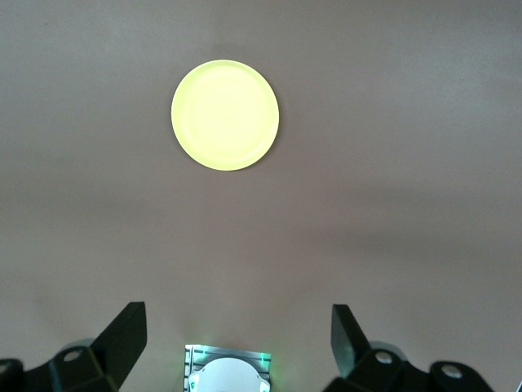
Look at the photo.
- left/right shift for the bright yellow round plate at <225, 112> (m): left by 0.051
